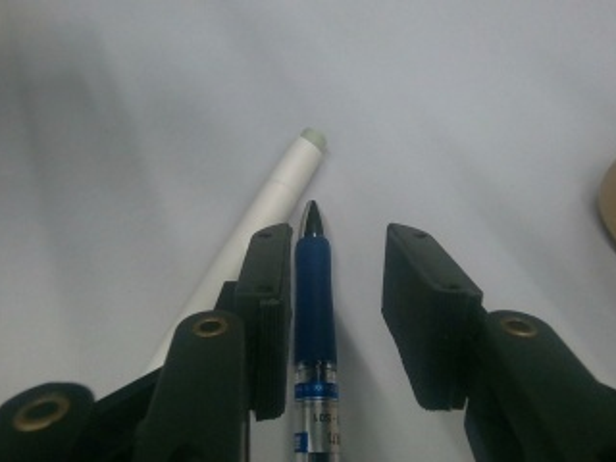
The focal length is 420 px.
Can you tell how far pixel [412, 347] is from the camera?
8.1 cm

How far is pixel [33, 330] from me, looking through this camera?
12.1 cm

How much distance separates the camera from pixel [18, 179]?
14.9 cm

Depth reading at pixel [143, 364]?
11.7 cm

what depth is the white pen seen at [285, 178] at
14.2 cm

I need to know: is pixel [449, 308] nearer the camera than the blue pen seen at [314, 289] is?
yes

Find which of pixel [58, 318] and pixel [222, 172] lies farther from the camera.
pixel [222, 172]

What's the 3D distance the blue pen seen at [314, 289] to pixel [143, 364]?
5.3 cm

